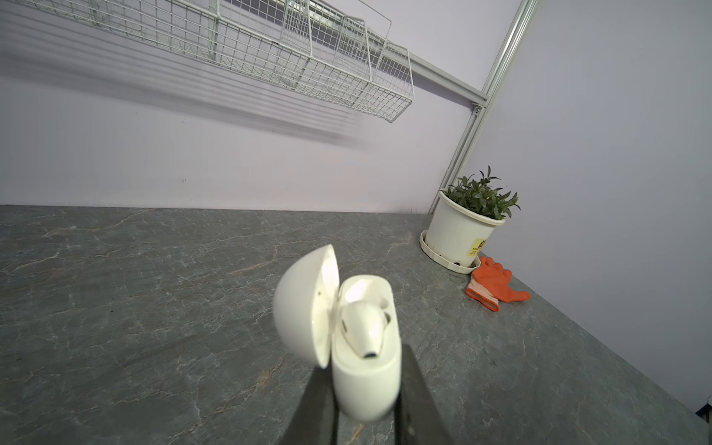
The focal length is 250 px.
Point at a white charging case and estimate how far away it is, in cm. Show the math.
Location: (310, 300)
Endpoints: (294, 263), (399, 387)
Size in the image = √((399 − 294)² + (387 − 263)²) = 162 px
True size ≈ 4.7 cm
Depth = focal length × true size / size in the image = 250 × 4.7 / 162 = 7.3 cm
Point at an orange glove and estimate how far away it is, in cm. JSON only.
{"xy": [490, 274], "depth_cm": 61.4}
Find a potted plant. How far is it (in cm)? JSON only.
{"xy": [473, 207], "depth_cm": 57.8}
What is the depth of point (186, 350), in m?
0.274
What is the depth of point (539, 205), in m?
0.714
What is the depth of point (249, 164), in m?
0.546
